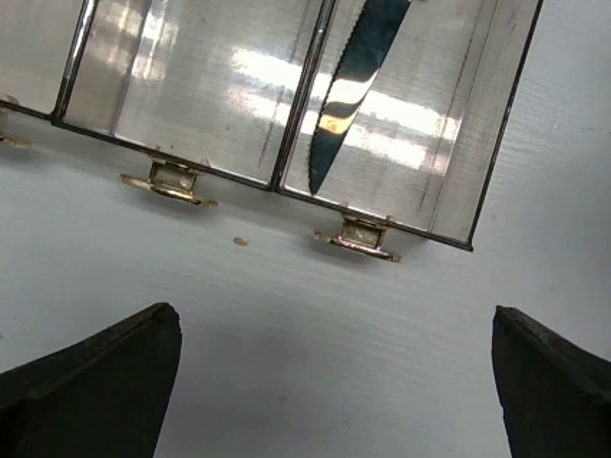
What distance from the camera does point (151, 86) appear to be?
10.52 inches

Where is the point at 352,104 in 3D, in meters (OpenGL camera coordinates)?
(0.022, 0.059, -0.269)

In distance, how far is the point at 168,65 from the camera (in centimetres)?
26.7

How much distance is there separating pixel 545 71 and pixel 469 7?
0.160 ft

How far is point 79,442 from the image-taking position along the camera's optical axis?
9.9 cm

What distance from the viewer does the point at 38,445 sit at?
0.087 m

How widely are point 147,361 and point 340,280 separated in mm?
155

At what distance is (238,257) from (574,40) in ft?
0.645

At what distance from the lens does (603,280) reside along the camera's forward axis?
27.8 centimetres

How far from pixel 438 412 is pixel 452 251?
0.272ft

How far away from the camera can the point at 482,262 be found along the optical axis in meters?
0.276

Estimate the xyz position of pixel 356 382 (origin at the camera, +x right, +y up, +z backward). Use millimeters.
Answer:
(26, -77, -278)

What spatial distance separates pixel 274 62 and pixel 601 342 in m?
0.218

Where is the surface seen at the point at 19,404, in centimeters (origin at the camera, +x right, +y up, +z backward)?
(-4.2, -2.6, -8.5)

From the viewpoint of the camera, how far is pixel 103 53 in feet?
0.872

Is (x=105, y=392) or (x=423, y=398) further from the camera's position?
(x=423, y=398)

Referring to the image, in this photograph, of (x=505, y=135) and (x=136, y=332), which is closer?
(x=136, y=332)

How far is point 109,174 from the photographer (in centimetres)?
26.9

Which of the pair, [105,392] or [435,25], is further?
[435,25]

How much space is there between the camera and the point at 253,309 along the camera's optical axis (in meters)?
0.274

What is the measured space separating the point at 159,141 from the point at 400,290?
13.4 cm
